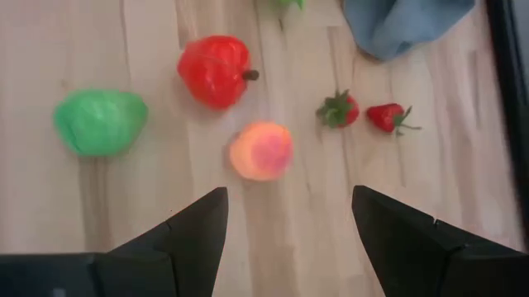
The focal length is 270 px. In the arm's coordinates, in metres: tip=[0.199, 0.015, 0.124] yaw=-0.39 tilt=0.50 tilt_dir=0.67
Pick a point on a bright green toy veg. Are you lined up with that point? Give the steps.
Bright green toy veg: pixel (100, 115)
Spot straight below the gripper: (236, 181)
Offset right in the image: about -0.103 m
Offset up in the image: about 0.048 m
Image right, in the arm's axes = (cos(yaw), sin(yaw)) = (cos(-0.39), sin(-0.39)) = (0.925, -0.380)
Image up, in the arm's axes = (-sin(yaw), cos(yaw)) = (0.380, 0.925)
Move = offset right * image right + offset up * image up = -0.103 * (0.925, -0.380) + 0.048 * (0.380, 0.925) = (-0.077, 0.084) m
New position = tip + move = (0.199, 0.015) + (-0.077, 0.084) = (0.122, 0.099) m
Length of the move = sqrt((-0.077)^2 + 0.084^2) = 0.114 m
Lined up (within 0.02 m)? 0.114 >= 0.02, so no
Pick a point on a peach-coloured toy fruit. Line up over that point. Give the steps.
Peach-coloured toy fruit: pixel (261, 147)
Spot straight below the gripper: (236, 181)
Offset right in the image: about 0.014 m
Offset up in the image: about 0.029 m
Image right, in the arm's axes = (cos(yaw), sin(yaw)) = (cos(-0.39), sin(-0.39)) = (0.925, -0.380)
Image up, in the arm's axes = (-sin(yaw), cos(yaw)) = (0.380, 0.925)
Move = offset right * image right + offset up * image up = 0.014 * (0.925, -0.380) + 0.029 * (0.380, 0.925) = (0.024, 0.022) m
New position = tip + move = (0.199, 0.015) + (0.024, 0.022) = (0.223, 0.037) m
Length of the move = sqrt(0.024^2 + 0.022^2) = 0.033 m
Lined up before the move (within 0.02 m)? 0.033 >= 0.02, so no
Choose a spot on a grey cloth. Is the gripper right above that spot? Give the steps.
Grey cloth: pixel (393, 24)
Spot straight below the gripper: (236, 181)
Offset right in the image: about 0.158 m
Offset up in the image: about 0.161 m
Image right, in the arm's axes = (cos(yaw), sin(yaw)) = (cos(-0.39), sin(-0.39)) = (0.925, -0.380)
Image up, in the arm's axes = (-sin(yaw), cos(yaw)) = (0.380, 0.925)
Move = offset right * image right + offset up * image up = 0.158 * (0.925, -0.380) + 0.161 * (0.380, 0.925) = (0.207, 0.089) m
New position = tip + move = (0.199, 0.015) + (0.207, 0.089) = (0.406, 0.104) m
Length of the move = sqrt(0.207^2 + 0.089^2) = 0.225 m
Lined up (within 0.02 m)? 0.225 >= 0.02, so no
